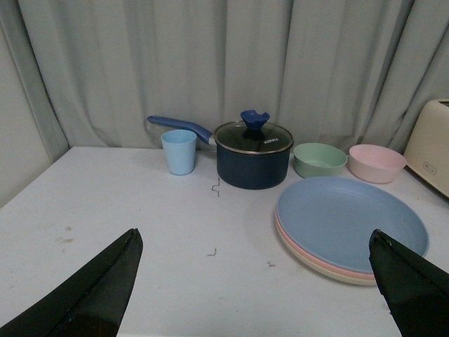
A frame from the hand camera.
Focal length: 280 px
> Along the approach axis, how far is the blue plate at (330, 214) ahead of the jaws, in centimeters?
31.7 centimeters
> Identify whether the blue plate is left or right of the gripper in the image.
right
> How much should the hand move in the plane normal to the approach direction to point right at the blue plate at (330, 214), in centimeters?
right: 18.1 centimeters, down: 24.5 centimeters
